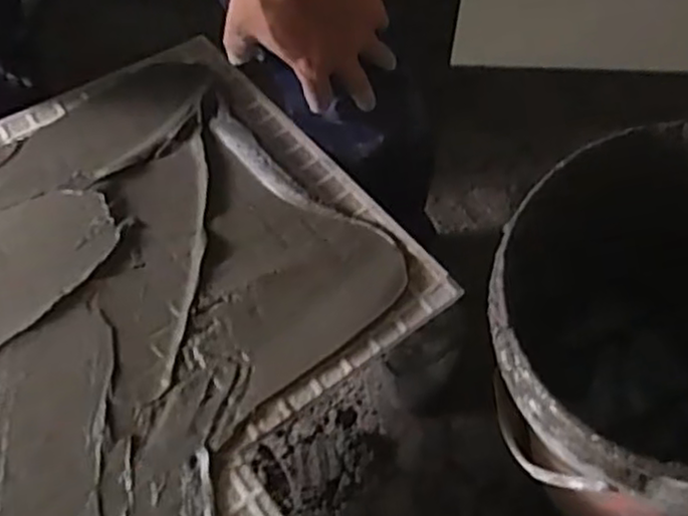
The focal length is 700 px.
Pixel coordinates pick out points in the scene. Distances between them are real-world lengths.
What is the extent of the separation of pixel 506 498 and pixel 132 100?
59.0 centimetres

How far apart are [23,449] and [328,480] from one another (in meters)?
0.360

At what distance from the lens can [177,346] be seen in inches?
24.20

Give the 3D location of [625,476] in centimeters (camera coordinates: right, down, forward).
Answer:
(18.6, 14.6, 44.1)

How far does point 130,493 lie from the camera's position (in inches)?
21.48

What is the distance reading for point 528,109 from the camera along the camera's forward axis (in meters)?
1.042

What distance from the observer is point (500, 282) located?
51.5 centimetres

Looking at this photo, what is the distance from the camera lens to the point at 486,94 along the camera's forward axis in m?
1.086

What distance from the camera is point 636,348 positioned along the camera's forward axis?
2.617 feet

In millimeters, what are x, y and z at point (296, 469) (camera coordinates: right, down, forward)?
(-48, 247, 858)

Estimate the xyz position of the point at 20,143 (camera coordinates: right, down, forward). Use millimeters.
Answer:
(-311, -116, 791)

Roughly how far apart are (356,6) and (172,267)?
0.923 feet

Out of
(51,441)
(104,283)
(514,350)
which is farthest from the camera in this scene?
(104,283)

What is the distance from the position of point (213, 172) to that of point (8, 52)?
9.20 inches

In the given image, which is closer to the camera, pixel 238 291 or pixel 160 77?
pixel 238 291

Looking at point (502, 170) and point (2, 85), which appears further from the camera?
point (502, 170)

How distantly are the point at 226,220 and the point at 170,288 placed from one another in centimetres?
8.1

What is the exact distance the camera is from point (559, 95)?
1049 millimetres

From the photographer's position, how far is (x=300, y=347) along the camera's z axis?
596 mm

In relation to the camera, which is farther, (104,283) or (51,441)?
(104,283)

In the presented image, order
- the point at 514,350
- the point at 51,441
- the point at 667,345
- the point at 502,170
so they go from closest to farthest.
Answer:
the point at 514,350
the point at 51,441
the point at 667,345
the point at 502,170

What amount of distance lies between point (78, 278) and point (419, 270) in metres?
0.289

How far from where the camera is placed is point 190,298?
0.639m
